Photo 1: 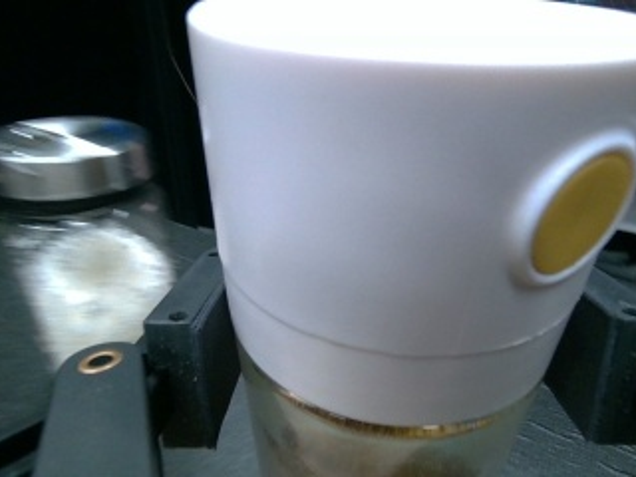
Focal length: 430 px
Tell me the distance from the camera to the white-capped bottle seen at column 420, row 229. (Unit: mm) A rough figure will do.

It's about 50 millimeters away.

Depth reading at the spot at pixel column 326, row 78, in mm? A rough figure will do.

Approximately 44 millimeters.

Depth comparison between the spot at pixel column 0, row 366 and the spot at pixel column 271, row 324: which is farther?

I think the spot at pixel column 0, row 366.

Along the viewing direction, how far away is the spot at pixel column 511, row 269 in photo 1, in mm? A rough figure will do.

I'd say 54 millimeters.

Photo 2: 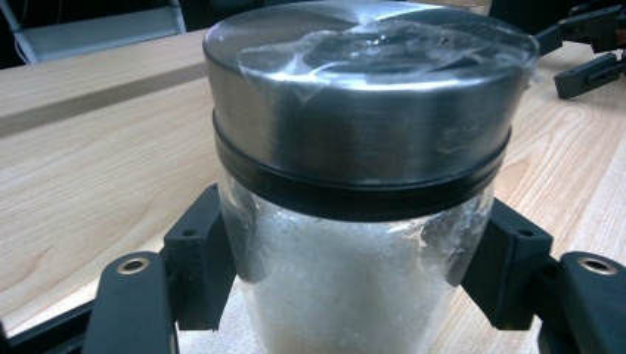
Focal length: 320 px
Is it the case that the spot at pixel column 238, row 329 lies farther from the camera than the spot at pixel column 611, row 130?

no

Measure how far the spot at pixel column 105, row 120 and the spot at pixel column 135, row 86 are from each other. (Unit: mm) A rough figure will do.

That's roughly 67 millimeters.

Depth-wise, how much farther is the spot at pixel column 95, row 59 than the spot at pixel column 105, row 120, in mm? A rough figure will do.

114 millimeters more distance.

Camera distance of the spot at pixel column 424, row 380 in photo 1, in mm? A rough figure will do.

The spot at pixel column 424, row 380 in photo 1 sits about 62 millimeters away.

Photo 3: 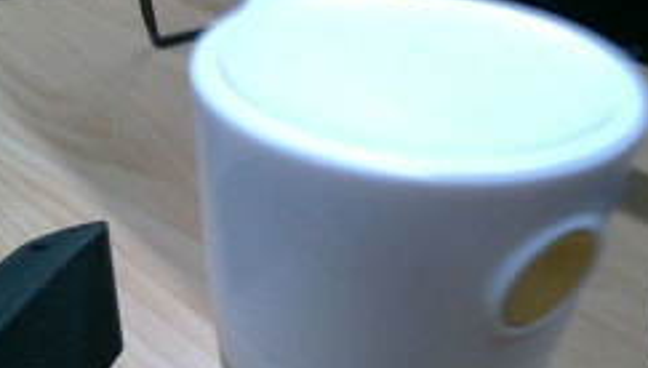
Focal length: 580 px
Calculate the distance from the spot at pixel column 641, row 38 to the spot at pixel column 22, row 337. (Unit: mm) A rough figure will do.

Estimated: 2203 millimeters.

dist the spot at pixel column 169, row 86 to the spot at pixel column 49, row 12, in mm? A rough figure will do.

Around 166 millimeters, point to point.

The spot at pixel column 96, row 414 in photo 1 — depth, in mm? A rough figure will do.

It's about 63 millimeters away.

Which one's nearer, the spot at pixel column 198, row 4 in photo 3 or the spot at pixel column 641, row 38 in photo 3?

Pretty sure it's the spot at pixel column 198, row 4 in photo 3.

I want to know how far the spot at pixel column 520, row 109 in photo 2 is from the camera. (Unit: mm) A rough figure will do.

Approximately 262 millimeters.

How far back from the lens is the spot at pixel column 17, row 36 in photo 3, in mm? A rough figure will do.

Somewhere near 411 millimeters.

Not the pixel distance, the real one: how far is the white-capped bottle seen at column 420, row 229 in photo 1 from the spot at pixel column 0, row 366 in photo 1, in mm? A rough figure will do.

approx 548 millimeters

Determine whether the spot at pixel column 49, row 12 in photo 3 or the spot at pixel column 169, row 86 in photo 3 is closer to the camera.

Going with the spot at pixel column 169, row 86 in photo 3.

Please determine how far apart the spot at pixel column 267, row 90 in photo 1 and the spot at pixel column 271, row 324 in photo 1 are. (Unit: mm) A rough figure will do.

Somewhere around 36 millimeters.

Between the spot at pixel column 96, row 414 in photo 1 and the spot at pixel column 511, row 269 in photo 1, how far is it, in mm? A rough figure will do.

They're about 61 millimeters apart.

